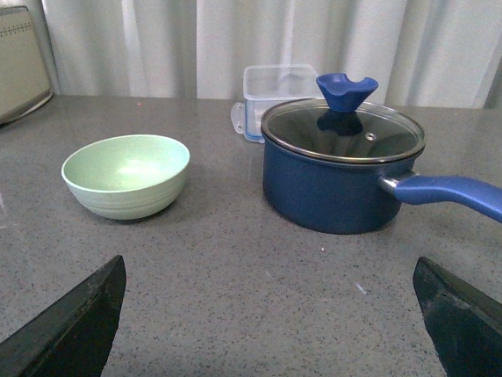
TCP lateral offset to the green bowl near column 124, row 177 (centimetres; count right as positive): -14.3
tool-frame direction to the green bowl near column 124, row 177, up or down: down
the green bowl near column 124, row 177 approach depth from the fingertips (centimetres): 29.7
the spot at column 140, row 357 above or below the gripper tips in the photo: below
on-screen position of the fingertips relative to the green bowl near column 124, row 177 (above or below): below
